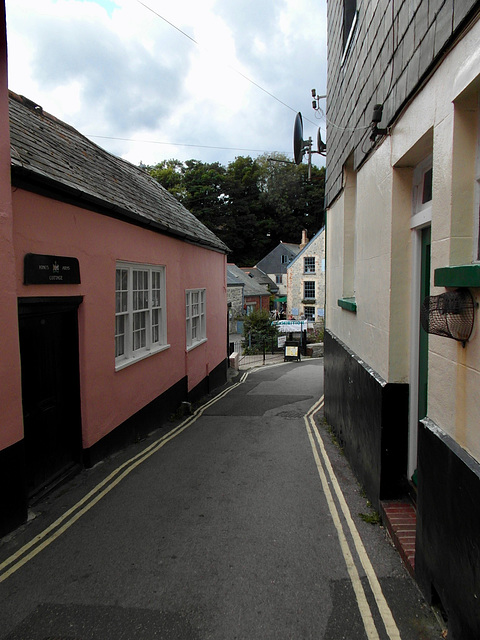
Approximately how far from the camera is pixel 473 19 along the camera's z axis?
8.41ft

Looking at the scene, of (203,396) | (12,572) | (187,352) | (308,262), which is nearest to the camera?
(12,572)

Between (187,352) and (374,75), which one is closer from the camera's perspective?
(374,75)

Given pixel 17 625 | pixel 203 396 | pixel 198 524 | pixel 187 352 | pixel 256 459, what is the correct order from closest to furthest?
pixel 17 625, pixel 198 524, pixel 256 459, pixel 187 352, pixel 203 396

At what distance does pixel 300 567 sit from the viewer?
3.76m

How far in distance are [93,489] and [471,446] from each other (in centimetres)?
449

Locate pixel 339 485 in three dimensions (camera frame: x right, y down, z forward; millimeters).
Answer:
(1233, 2052, 5645)

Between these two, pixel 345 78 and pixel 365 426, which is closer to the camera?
pixel 365 426

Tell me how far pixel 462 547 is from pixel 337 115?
282 inches

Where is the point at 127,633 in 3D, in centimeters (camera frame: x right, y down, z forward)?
(-74, 207, 301)

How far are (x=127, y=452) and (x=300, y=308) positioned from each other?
4084 cm

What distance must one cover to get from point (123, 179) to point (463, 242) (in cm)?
819

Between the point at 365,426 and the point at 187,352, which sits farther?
the point at 187,352

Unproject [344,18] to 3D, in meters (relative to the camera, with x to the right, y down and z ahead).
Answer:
(1.67, -4.81, 7.26)

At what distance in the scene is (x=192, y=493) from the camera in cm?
538

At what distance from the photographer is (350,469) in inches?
246

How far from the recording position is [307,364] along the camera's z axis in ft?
81.8

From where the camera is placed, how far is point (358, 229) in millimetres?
6305

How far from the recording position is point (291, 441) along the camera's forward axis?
7797 mm

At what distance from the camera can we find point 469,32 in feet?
8.63

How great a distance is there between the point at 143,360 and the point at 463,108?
6529 mm

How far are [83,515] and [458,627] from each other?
3674mm

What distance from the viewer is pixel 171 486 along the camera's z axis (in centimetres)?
564
